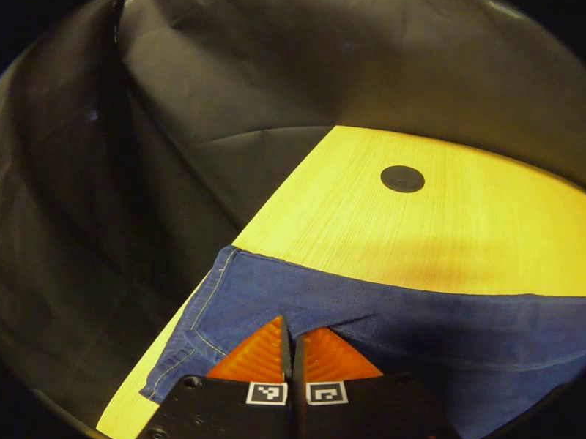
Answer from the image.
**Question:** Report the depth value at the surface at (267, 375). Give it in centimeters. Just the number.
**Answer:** 7.2

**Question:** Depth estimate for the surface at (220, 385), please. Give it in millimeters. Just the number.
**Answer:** 59

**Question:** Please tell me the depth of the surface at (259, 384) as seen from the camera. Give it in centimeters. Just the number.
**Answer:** 6.2

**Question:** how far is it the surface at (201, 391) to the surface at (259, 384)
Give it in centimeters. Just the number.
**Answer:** 2.1

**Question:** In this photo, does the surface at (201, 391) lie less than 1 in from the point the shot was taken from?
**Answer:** no

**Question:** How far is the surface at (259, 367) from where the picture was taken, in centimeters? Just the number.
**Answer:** 7.8

